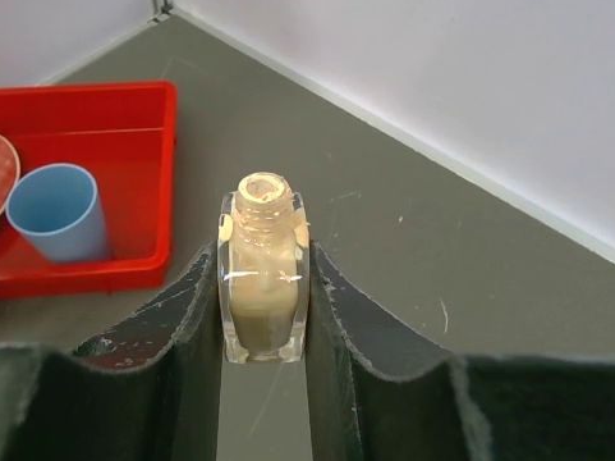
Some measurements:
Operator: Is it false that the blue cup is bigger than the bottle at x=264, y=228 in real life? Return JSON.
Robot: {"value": "no"}
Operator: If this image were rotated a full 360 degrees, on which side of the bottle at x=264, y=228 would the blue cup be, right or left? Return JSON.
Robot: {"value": "left"}
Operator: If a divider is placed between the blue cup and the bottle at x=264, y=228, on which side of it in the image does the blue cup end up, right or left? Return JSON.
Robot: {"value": "left"}
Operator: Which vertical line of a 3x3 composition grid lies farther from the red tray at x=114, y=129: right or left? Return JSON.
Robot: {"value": "right"}
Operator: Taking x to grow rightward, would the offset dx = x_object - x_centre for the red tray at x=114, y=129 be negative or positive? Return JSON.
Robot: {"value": "negative"}
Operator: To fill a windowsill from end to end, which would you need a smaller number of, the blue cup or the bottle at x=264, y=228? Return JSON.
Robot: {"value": "the blue cup"}
